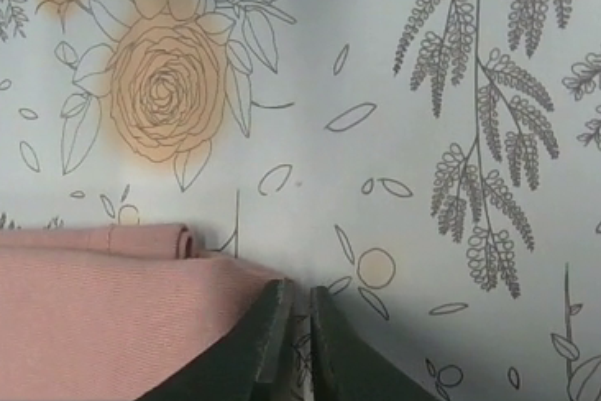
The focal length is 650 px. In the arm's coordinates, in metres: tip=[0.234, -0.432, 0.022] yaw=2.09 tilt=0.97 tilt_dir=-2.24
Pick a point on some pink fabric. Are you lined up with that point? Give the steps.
Pink fabric: at (18, 318)
Where the gripper would land, going straight down: (310, 293)
Error right in the picture ~ -0.076 m
Error up in the picture ~ -0.008 m
Picture right, in the arm's axes = (cos(yaw), sin(yaw)) = (cos(2.09), sin(2.09)) = (-0.496, 0.868)
Picture up, in the arm's axes = (-sin(yaw), cos(yaw)) = (-0.868, -0.496)
Move = error right * picture right + error up * picture up = -0.076 * (-0.496, 0.868) + (-0.008) * (-0.868, -0.496) = (0.045, -0.062) m
New position = tip + move = (0.234, -0.432) + (0.045, -0.062) = (0.279, -0.494) m
Distance to move = sqrt(0.045**2 + (-0.062)**2) = 0.077 m
Lined up (within 0.02 m)? 0.077 >= 0.02, so no
